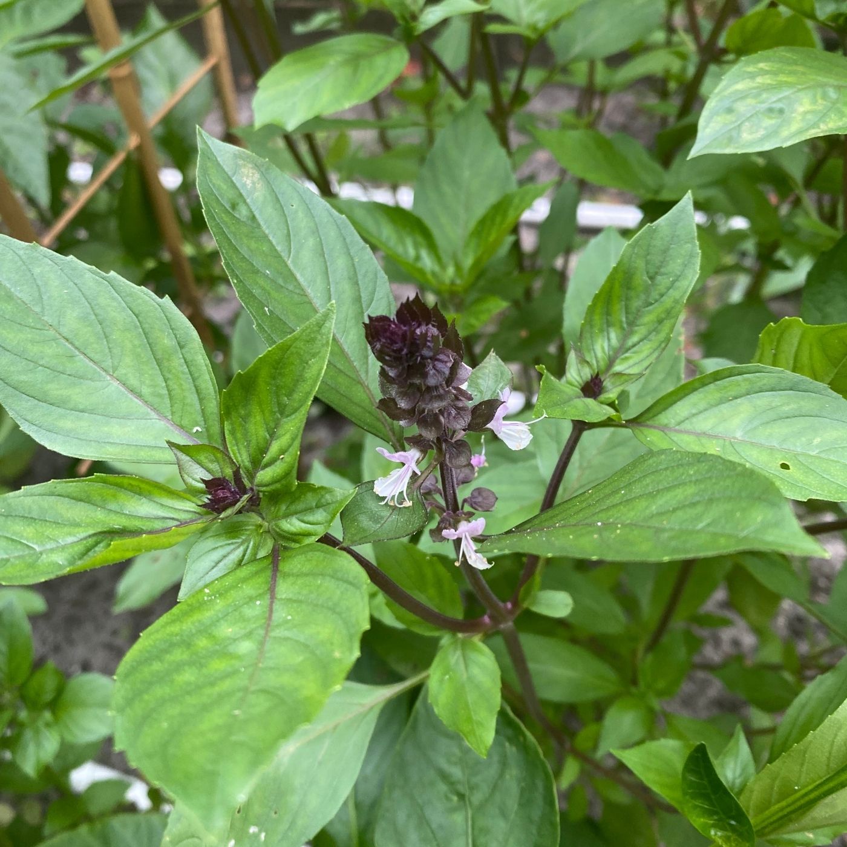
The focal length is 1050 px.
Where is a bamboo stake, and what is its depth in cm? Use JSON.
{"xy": [121, 156], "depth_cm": 40.0}
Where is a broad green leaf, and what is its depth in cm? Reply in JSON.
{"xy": [665, 516], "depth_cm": 17.7}
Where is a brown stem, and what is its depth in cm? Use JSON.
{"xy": [550, 499], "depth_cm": 23.0}
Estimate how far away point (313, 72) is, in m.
0.287
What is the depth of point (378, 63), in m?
0.297
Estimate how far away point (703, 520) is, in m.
0.172
